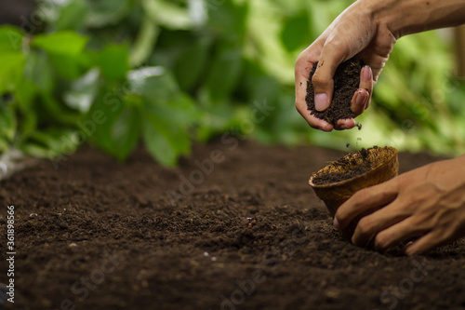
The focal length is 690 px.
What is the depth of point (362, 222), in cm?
58.8
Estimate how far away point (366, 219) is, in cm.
58.7
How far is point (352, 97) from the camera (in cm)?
63.8
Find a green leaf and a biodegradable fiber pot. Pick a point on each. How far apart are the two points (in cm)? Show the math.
Green leaf: pixel (164, 139), depth ≈ 97.6 cm
Biodegradable fiber pot: pixel (362, 171), depth ≈ 62.0 cm
Offset in the image plane ≈ 21.6 cm
Depth offset = 97.6 - 62.0 = 35.6 cm
Distance = √(offset in the image plane² + depth offset²) = √(21.6² + 35.6²) = 41.6 cm
